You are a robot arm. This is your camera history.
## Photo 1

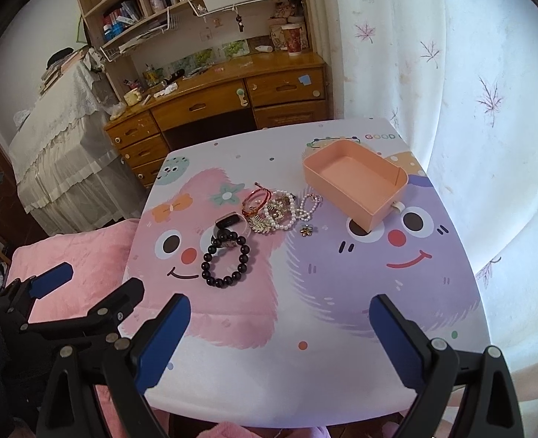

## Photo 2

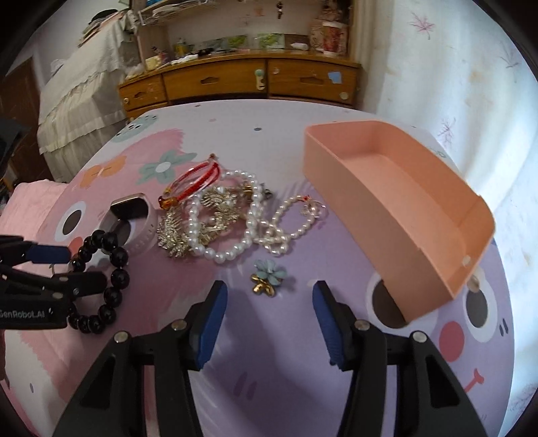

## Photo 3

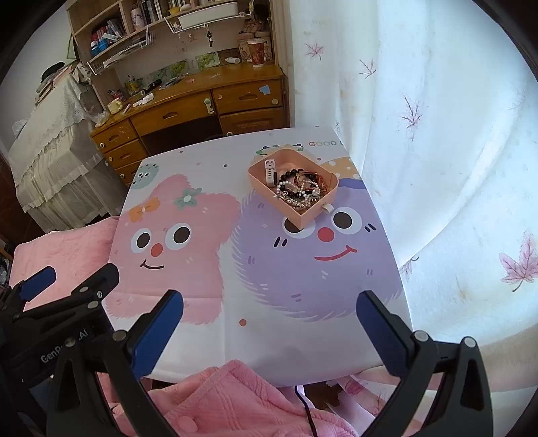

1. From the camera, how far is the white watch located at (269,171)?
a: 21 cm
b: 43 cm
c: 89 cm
b
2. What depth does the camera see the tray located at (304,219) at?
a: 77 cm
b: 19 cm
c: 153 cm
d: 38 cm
d
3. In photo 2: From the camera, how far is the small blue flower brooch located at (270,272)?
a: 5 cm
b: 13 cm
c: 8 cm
b
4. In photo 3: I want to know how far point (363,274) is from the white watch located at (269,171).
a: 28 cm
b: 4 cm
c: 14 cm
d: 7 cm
a
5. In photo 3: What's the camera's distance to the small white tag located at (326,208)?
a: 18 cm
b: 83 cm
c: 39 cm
c
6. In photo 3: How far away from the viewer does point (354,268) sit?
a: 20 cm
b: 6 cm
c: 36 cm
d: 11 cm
c
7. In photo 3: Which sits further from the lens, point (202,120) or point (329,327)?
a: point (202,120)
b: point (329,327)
a
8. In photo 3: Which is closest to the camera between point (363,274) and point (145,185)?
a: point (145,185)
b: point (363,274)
b
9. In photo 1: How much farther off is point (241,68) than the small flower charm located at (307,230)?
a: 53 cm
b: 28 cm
a
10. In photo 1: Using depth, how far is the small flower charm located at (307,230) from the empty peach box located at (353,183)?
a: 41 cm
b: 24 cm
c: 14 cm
c
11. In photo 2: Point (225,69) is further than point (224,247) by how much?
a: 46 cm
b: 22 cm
a
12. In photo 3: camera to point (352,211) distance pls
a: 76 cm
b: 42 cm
b
